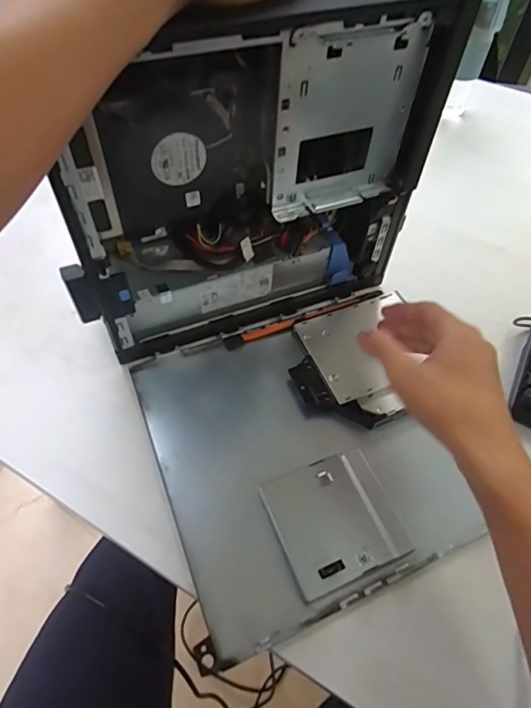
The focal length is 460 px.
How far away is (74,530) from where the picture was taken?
1085mm

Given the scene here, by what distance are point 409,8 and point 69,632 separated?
0.701m

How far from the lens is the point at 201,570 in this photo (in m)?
0.363

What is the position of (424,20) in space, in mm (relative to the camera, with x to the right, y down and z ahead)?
(112, -234, 312)

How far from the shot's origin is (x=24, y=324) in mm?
500

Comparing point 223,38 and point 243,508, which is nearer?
point 223,38

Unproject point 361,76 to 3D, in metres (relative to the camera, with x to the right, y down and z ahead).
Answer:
(0.074, -0.212, 0.343)

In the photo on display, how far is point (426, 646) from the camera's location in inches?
13.44

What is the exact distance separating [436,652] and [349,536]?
9.7 centimetres

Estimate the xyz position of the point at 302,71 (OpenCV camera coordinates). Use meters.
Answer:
(0.027, -0.202, 0.321)

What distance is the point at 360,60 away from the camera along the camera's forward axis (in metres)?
0.331

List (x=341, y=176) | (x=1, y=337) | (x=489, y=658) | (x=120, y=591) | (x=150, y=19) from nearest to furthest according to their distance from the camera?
(x=150, y=19), (x=489, y=658), (x=341, y=176), (x=1, y=337), (x=120, y=591)

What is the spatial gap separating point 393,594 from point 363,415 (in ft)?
0.484

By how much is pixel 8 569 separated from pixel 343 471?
0.990 m

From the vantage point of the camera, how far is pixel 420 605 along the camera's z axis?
353mm

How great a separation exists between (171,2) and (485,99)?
73.7cm

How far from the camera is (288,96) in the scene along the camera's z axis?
1.087ft

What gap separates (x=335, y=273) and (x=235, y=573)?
1.019 ft

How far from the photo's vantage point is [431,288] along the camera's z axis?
1.823ft

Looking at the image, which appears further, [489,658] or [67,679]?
[67,679]

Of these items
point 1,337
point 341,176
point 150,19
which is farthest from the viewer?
point 1,337

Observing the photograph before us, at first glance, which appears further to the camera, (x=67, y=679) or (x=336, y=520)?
(x=67, y=679)

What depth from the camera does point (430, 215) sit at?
1.987 ft
